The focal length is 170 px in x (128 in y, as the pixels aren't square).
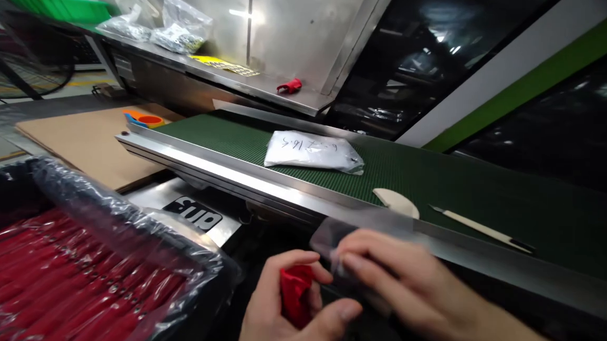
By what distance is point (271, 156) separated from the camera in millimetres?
390

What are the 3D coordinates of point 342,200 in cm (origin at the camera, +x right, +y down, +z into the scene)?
(7.2, 7.4, 32.2)

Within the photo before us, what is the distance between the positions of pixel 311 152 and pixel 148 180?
0.54 metres

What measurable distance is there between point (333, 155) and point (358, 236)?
0.936 ft

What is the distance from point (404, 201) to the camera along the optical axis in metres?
0.34

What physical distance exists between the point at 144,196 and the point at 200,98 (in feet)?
1.85

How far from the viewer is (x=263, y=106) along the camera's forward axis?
598mm

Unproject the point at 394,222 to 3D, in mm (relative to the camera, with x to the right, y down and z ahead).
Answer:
(157, 118, 306)

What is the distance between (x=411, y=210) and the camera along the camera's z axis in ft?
1.08

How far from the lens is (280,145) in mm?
419

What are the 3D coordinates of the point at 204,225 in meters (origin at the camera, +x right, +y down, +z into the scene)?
(-0.279, 0.207, 0.465)

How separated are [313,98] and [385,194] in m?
0.40

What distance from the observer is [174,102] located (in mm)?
768

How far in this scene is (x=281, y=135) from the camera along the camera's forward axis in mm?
465

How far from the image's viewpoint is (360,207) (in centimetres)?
31.8

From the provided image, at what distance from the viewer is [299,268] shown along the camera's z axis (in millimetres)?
158
